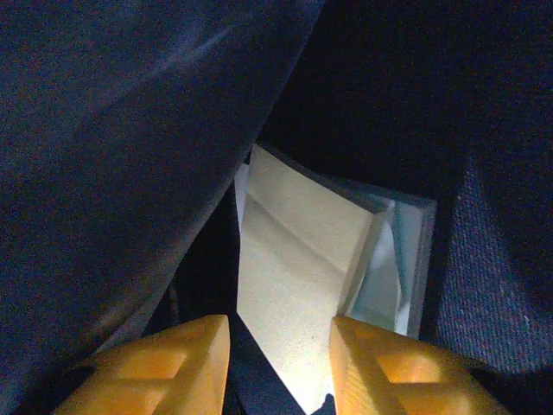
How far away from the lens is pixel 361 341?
74 mm

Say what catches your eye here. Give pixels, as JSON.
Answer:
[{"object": "bag", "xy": [112, 130]}]

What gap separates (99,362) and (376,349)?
5.5cm

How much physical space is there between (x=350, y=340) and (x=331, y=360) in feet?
0.06

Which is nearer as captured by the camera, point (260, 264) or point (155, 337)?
point (155, 337)

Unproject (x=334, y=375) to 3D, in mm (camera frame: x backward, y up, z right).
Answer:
(-84, -42, 15)

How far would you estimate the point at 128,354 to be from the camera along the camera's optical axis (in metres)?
0.07

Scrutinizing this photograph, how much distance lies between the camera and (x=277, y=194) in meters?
0.12

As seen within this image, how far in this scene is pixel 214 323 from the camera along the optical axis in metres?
0.08

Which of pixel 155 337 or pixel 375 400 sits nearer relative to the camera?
pixel 375 400

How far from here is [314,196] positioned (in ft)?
0.34

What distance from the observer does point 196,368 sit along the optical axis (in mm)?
63

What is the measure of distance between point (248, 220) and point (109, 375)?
0.08 m

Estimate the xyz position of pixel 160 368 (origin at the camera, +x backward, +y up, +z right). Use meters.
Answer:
(-0.074, -0.035, -0.025)

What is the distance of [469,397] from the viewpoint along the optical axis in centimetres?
5.5

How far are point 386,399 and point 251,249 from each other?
0.288 ft

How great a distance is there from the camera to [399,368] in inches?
2.84

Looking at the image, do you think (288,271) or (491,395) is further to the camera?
(288,271)
